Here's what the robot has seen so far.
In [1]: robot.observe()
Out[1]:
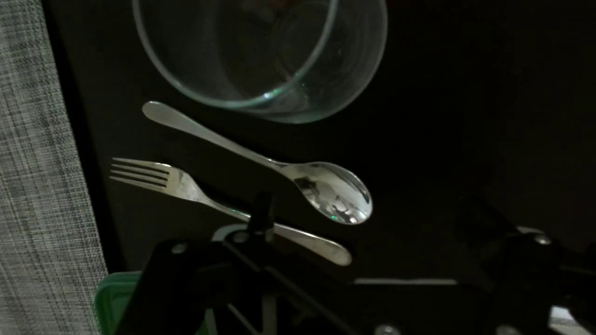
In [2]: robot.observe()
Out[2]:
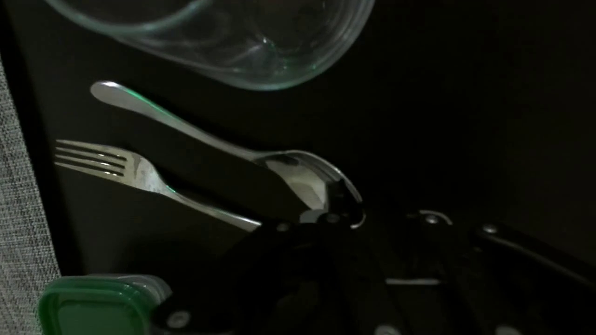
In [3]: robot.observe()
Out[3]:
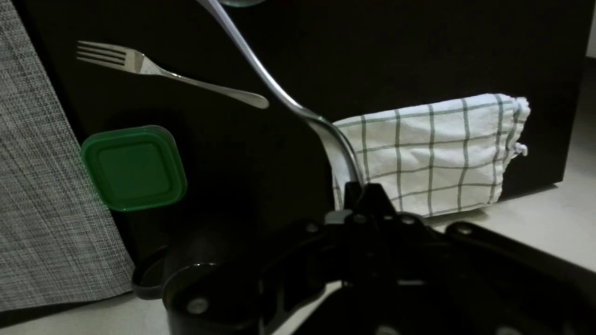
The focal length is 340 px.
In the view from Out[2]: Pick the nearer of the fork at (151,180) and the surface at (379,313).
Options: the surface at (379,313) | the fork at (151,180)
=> the surface at (379,313)
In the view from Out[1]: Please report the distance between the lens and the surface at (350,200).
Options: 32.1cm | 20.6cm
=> 20.6cm
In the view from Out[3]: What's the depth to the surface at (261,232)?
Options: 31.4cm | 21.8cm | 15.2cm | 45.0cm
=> 45.0cm
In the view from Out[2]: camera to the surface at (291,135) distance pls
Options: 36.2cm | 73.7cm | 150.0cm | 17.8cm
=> 17.8cm
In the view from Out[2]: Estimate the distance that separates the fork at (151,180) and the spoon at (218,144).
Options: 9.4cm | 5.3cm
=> 5.3cm
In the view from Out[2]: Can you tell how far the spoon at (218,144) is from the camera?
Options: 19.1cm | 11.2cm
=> 19.1cm
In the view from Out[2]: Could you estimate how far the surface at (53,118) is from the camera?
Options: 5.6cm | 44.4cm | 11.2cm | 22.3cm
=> 22.3cm
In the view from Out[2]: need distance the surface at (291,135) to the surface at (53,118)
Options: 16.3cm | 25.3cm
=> 16.3cm
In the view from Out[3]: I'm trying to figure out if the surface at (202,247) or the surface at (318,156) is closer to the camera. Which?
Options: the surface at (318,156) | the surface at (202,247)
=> the surface at (202,247)
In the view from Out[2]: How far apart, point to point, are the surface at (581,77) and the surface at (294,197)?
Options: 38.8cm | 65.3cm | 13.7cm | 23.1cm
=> 13.7cm
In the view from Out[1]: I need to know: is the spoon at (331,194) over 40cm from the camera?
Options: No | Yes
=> No
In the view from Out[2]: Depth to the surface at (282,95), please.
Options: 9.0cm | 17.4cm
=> 17.4cm
